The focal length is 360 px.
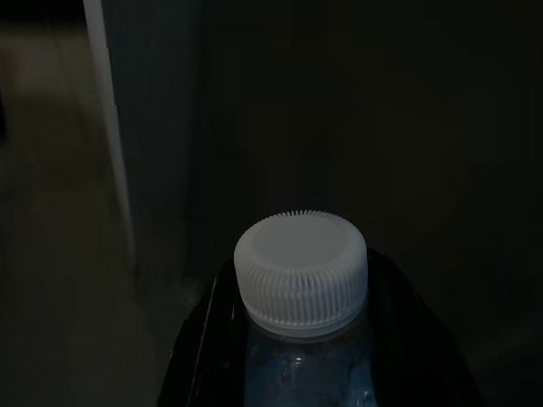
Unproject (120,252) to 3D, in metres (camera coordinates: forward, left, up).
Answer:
(0.880, 0.373, -0.120)

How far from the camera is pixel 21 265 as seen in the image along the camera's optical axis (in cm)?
81.3

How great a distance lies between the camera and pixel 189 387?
0.06 metres

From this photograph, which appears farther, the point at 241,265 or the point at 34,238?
the point at 34,238

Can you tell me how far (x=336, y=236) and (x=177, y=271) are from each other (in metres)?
0.87

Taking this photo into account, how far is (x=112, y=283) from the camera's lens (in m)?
0.84

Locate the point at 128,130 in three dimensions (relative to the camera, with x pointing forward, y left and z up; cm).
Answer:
(58.8, 23.6, 11.9)

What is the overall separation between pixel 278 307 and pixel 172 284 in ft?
2.80

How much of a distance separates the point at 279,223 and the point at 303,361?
0.096ft

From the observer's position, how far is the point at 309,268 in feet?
0.22

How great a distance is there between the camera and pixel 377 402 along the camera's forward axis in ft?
0.23

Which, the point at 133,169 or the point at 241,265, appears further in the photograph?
the point at 133,169

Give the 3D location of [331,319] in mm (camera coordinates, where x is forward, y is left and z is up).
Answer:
(68, -11, -22)

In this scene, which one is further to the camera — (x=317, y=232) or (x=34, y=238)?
(x=34, y=238)

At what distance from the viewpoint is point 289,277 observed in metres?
0.07

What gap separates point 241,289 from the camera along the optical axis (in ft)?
0.25

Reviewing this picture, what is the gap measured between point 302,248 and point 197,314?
0.087ft

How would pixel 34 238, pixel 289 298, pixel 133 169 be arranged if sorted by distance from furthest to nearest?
1. pixel 34 238
2. pixel 133 169
3. pixel 289 298

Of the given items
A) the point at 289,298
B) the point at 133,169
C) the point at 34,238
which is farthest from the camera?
the point at 34,238

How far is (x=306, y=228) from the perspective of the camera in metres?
0.08

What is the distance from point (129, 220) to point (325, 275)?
77.0cm

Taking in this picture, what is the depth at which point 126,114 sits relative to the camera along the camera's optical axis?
1.844ft
